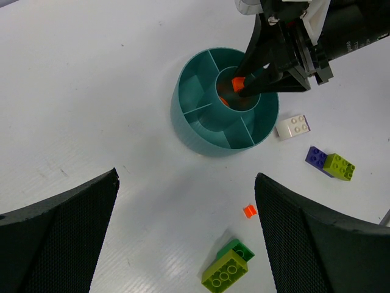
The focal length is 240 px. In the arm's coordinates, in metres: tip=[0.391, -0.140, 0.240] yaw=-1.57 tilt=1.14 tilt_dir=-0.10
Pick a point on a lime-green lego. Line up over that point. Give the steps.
Lime-green lego: pixel (223, 273)
Where the gripper would land: (157, 194)
Offset right in the picture ≈ 0.098 m
Offset up in the picture ≈ -0.110 m
Picture right, in the arm's axes = (cos(yaw), sin(yaw)) = (cos(-1.57), sin(-1.57)) = (0.001, -1.000)
Picture up, in the arm's axes = (-sin(yaw), cos(yaw)) = (1.000, 0.001)
Move = offset right × picture right + offset up × picture up = 0.098 × (0.001, -1.000) + (-0.110) × (1.000, 0.001) = (-0.110, -0.098) m
Target = tip + move = (0.391, -0.140) + (-0.110, -0.098) = (0.281, -0.238) m
Length of the move = √((-0.110)² + (-0.098)²) = 0.147 m
Lined up before moving (within 0.02 m)? 0.147 ≥ 0.02, so no
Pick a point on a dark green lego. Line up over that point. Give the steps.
Dark green lego: pixel (241, 248)
Where the gripper would land: (157, 194)
Offset right in the picture ≈ 0.125 m
Offset up in the picture ≈ -0.075 m
Picture right, in the arm's axes = (cos(yaw), sin(yaw)) = (cos(-1.57), sin(-1.57)) = (0.001, -1.000)
Picture up, in the arm's axes = (-sin(yaw), cos(yaw)) = (1.000, 0.001)
Move = offset right × picture right + offset up × picture up = 0.125 × (0.001, -1.000) + (-0.075) × (1.000, 0.001) = (-0.075, -0.125) m
Target = tip + move = (0.391, -0.140) + (-0.075, -0.125) = (0.316, -0.265) m
Length of the move = √((-0.075)² + (-0.125)²) = 0.146 m
Lined up before moving (within 0.02 m)? 0.146 ≥ 0.02, so no
